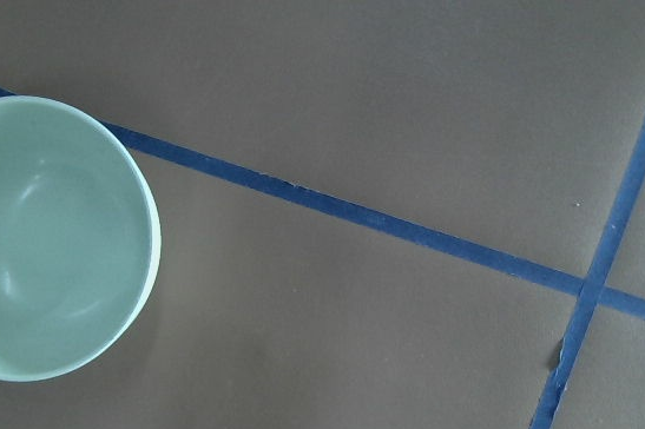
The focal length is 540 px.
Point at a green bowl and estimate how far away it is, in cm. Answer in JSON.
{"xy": [38, 226], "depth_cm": 29.8}
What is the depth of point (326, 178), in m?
0.300
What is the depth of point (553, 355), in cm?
29.2
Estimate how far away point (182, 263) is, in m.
0.308
